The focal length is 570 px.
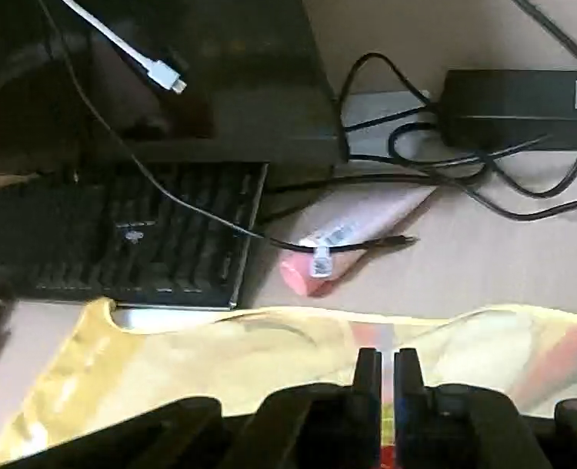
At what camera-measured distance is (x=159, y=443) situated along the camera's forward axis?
0.081 m

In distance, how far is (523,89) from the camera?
31.2 cm

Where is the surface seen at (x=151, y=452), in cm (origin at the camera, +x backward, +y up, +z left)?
(-7.8, -3.1, 2.1)

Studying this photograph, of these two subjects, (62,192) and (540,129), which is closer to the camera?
(540,129)

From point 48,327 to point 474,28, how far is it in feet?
1.078

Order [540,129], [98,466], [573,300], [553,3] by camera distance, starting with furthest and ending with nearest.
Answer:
[553,3]
[540,129]
[573,300]
[98,466]

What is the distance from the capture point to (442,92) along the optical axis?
1.134ft

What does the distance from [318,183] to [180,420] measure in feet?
0.820

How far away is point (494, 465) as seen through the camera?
0.069 metres

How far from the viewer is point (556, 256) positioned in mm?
243

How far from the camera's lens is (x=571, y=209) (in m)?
0.258

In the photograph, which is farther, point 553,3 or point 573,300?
point 553,3

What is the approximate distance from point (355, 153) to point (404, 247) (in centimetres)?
8.3

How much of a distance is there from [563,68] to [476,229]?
14.9 centimetres

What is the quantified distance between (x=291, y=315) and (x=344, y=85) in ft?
0.555

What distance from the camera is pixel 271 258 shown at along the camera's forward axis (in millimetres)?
303

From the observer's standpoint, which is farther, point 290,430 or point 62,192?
point 62,192

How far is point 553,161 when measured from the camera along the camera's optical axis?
0.285 metres

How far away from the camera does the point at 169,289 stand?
0.987ft

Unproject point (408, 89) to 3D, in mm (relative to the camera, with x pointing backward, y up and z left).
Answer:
(-357, 93, -76)

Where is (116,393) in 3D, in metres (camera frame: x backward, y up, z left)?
(-0.290, -0.083, 0.094)

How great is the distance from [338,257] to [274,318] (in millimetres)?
43

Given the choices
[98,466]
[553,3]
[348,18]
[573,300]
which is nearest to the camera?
[98,466]
